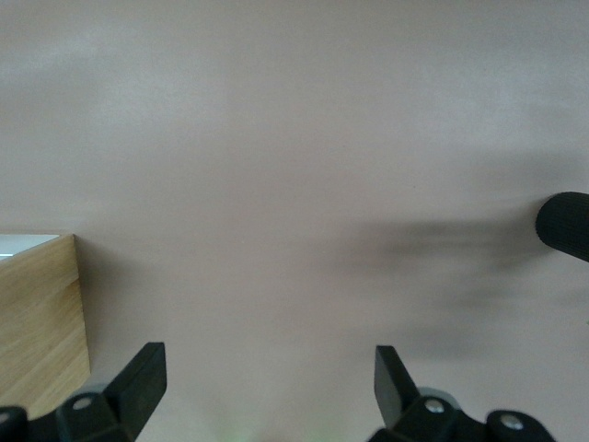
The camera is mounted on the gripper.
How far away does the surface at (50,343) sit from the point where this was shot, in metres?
Maybe 0.517 metres.

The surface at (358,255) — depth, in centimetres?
Looks like 58.9 centimetres.

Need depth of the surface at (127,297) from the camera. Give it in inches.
Approximately 23.5 inches.

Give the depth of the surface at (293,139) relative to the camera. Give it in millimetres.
Roughly 544 millimetres.

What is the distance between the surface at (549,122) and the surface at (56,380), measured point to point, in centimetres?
The distance is about 85.3 centimetres.

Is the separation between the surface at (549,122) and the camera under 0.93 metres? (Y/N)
Y

